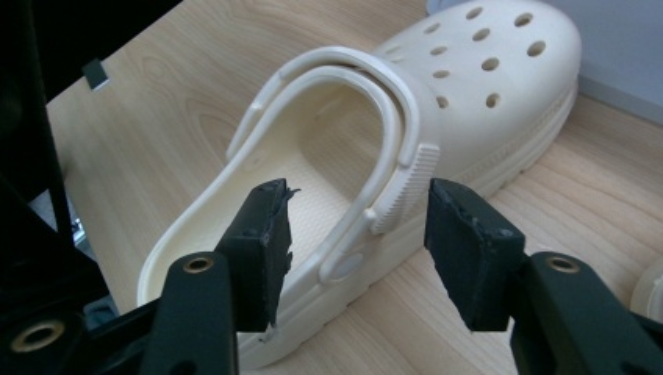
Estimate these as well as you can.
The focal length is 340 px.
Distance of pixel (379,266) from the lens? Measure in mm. The depth is 173 mm.
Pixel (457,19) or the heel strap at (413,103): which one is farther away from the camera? I'd go with pixel (457,19).
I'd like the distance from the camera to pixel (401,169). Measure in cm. 11.9 cm.
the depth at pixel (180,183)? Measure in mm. 256 mm, roughly.
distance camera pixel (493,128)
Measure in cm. Somewhere near 14.6 cm.
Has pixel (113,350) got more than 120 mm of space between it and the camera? no
